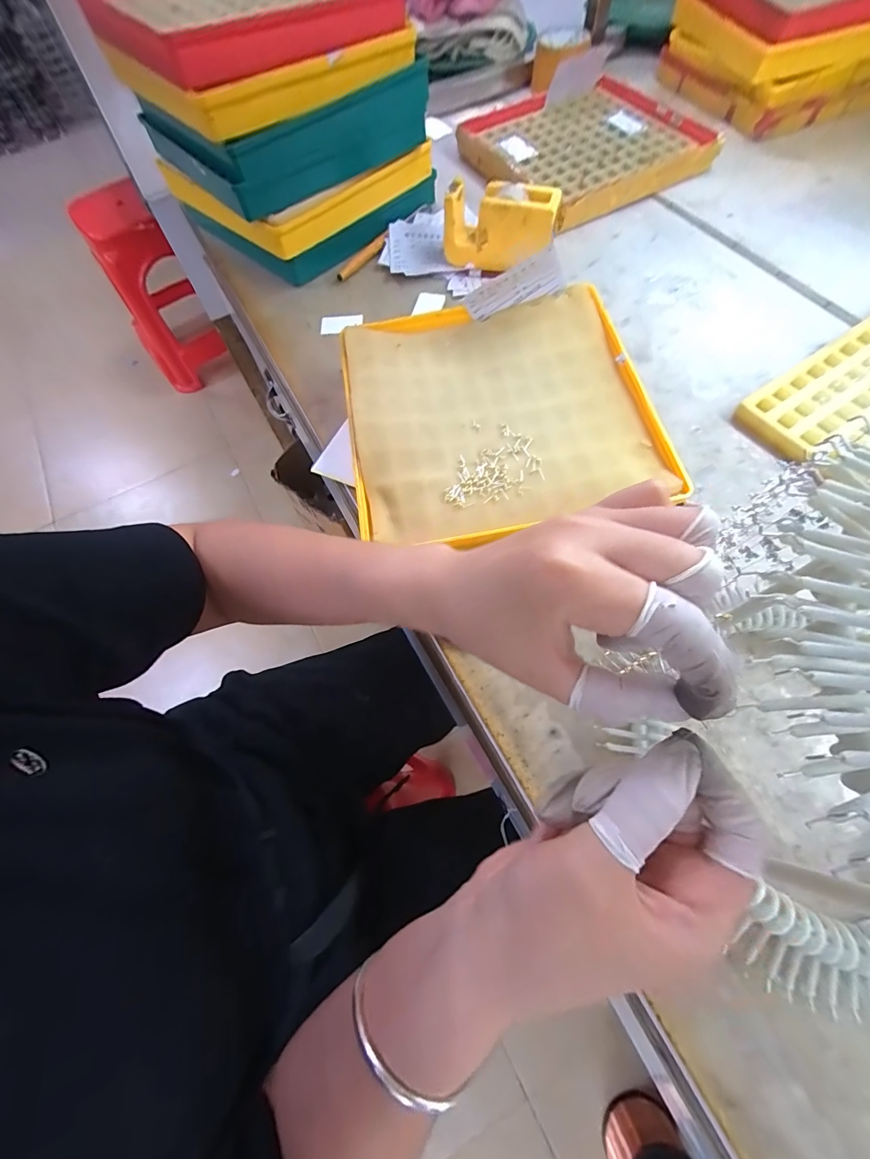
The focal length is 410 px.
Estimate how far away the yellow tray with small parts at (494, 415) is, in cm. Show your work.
Edges: (356, 498), (668, 435)
Actual span ≈ 30.8 cm
Apparent span = √((668 − 356)² + (498 − 435)²) = 318 px
Distance = focal length × actual span / apparent span = 410 × 30.8 / 318 = 39.7 cm
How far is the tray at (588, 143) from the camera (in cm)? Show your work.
Edges: (456, 130), (720, 148)
Actual span ≈ 40.6 cm
Apparent span = √((720 − 456)² + (148 − 130)²) = 265 px
Distance = focal length × actual span / apparent span = 410 × 40.6 / 265 = 62.8 cm
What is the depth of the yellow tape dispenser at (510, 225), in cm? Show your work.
Edges: (443, 225), (555, 225)
Actual span ≈ 13.7 cm
Apparent span = 555 − 443 = 112 px
Distance = focal length × actual span / apparent span = 410 × 13.7 / 112 = 50.2 cm
